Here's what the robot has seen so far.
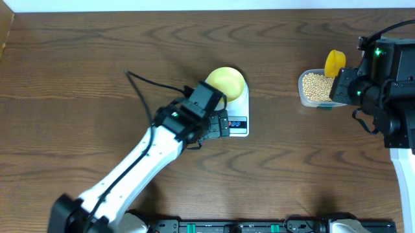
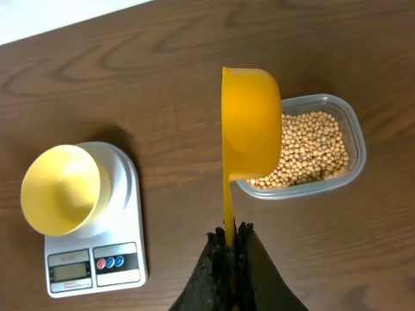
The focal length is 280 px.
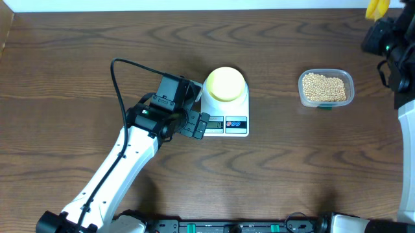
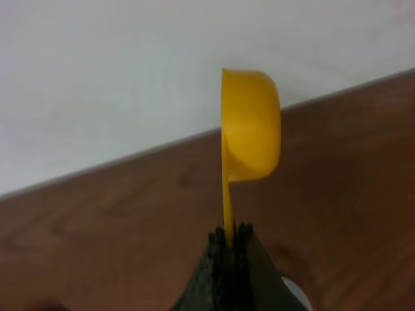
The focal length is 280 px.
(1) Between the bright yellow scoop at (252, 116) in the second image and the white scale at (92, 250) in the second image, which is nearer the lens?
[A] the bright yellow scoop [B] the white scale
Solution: A
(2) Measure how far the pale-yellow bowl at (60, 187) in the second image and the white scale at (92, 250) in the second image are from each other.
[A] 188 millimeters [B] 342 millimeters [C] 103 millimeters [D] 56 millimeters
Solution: C
